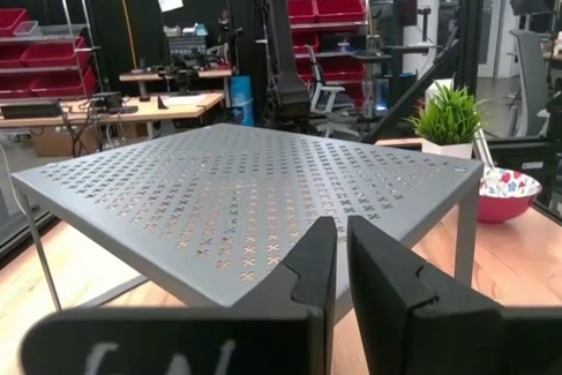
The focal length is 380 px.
(1) Estimate how far from the lens the red bowl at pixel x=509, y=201 is.
Solution: Measured from the camera, the red bowl is 464 millimeters away.
(2) For alignment with the red bowl, what lateral step should the arm take?
Solution: The lateral move that lines the hand up with the red bowl is 239 millimeters to the right.
